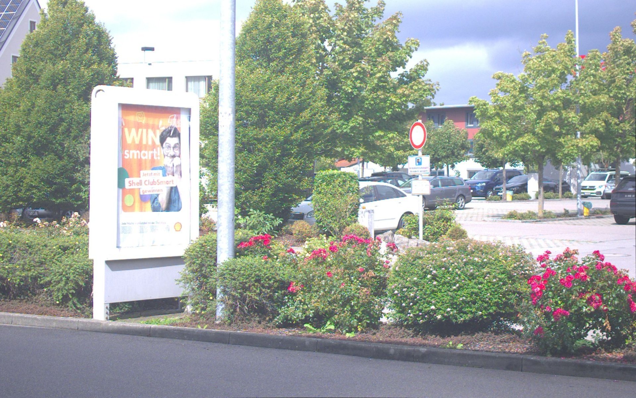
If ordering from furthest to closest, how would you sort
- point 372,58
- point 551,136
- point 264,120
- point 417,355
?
point 551,136 → point 372,58 → point 264,120 → point 417,355

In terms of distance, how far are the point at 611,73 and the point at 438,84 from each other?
9.47m

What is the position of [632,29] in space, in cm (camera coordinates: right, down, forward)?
(1173, -610, 4201)

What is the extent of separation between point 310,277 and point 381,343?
161 centimetres

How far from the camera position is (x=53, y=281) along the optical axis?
13760mm

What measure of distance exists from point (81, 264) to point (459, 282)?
5.46 m

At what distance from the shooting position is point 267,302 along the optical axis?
11.6 metres

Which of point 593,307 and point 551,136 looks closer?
point 593,307

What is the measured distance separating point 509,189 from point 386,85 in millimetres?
34533

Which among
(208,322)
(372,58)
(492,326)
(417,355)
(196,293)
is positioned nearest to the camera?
(417,355)

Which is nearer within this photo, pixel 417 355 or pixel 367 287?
pixel 417 355

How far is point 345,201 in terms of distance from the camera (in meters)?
24.7

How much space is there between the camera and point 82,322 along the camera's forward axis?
12023 millimetres

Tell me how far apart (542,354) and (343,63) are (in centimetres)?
1987

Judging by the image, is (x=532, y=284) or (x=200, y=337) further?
(x=200, y=337)

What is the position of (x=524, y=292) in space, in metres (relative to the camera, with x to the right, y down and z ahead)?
(1.90, 0.87, 10.31)

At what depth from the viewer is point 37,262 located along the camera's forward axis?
544 inches

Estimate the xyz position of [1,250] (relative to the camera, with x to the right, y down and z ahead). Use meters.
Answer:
(-3.83, 0.68, 13.85)

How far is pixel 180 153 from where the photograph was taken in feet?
45.0

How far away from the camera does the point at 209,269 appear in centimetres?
1265

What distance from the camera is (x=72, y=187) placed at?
3228 centimetres

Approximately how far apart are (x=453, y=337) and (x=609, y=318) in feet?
5.69

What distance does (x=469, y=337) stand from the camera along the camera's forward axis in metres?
10.5
